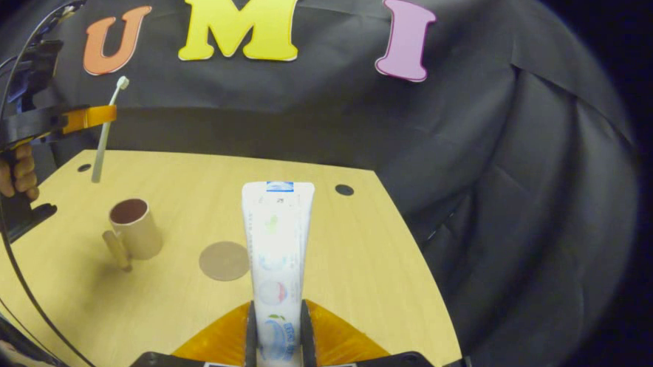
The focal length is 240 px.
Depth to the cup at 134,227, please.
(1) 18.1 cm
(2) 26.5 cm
2
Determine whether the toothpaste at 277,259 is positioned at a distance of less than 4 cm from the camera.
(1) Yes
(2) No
2
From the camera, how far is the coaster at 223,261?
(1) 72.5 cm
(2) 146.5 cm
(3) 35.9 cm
3
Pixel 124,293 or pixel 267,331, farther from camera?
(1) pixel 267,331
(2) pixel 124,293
2
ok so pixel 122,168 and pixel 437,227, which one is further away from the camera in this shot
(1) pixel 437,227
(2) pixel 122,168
1
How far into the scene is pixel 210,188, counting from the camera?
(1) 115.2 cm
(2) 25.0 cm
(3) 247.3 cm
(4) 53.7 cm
4
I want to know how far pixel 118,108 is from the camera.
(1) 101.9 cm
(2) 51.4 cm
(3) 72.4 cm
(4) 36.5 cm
2
